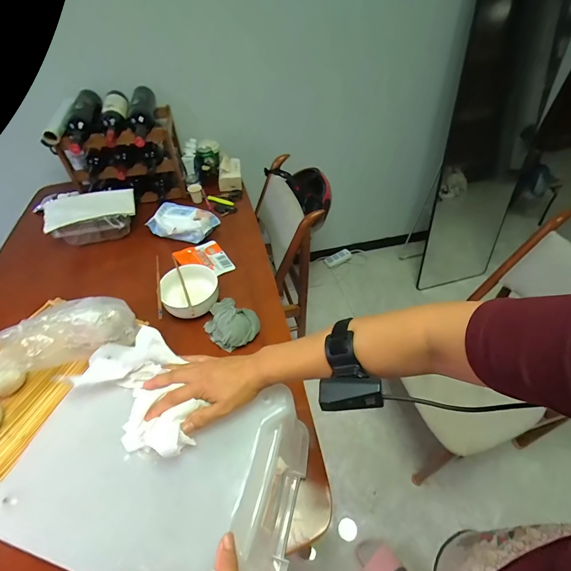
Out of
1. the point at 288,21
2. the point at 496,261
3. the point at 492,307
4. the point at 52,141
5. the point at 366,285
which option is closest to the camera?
the point at 492,307

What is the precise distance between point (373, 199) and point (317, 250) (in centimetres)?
52.2

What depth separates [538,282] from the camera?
3.352ft

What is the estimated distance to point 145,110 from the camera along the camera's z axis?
1.00m

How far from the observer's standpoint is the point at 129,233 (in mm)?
1073

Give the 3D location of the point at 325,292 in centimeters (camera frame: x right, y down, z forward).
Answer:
(24.4, 4.2, 191.7)

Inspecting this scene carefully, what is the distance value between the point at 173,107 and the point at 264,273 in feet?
3.56

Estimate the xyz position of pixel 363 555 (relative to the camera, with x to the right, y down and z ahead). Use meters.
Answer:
(0.255, 0.888, 1.044)

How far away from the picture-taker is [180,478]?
394 mm

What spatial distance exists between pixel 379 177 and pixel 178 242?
2.998 feet

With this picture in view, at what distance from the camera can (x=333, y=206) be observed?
169.0cm

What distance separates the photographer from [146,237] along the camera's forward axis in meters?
1.05

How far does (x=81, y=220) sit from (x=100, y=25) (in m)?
1.00

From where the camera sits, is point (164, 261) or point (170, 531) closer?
point (170, 531)

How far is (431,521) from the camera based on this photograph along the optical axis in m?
1.11

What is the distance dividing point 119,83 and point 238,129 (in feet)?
2.16

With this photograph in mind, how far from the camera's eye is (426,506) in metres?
1.14

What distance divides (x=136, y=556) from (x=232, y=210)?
3.164 feet

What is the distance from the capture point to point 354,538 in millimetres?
1067

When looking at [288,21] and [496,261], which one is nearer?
[288,21]

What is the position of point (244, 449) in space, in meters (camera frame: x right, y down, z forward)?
(-0.054, 0.217, 0.418)

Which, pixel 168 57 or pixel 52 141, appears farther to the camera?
pixel 168 57

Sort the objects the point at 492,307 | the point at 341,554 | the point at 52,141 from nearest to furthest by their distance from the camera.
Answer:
the point at 492,307 < the point at 52,141 < the point at 341,554
